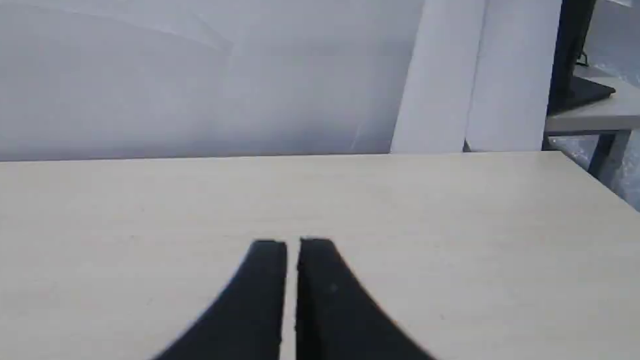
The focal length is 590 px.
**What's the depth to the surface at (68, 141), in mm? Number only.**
708

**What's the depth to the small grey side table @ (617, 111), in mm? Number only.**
989

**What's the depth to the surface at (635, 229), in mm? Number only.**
658

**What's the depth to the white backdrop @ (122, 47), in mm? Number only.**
667

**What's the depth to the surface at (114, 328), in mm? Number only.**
440

